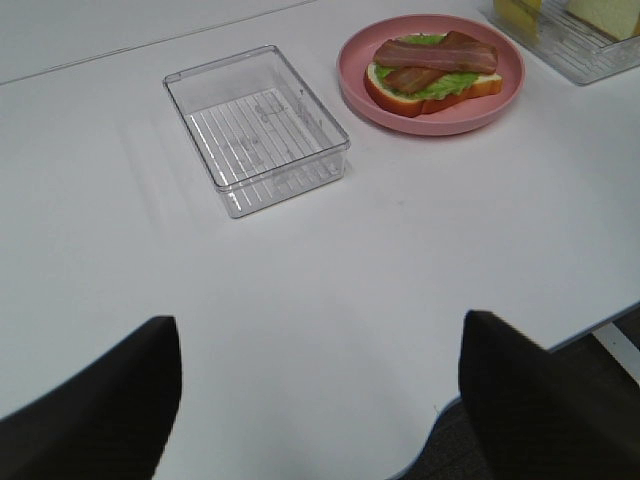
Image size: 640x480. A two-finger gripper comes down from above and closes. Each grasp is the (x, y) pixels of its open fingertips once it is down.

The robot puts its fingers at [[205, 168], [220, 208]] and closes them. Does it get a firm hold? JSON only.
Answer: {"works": false, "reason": "too_narrow"}

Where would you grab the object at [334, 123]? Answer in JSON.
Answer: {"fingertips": [[173, 160], [221, 150]]}

